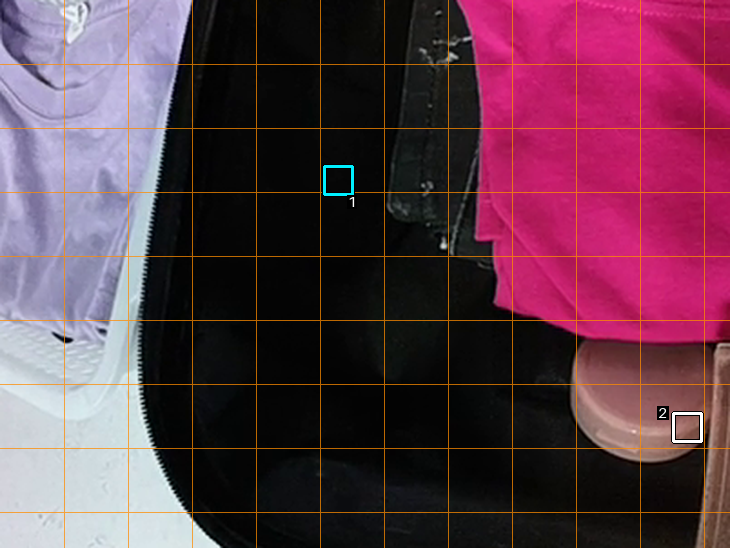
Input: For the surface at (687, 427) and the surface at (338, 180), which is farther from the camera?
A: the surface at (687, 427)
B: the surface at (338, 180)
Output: B
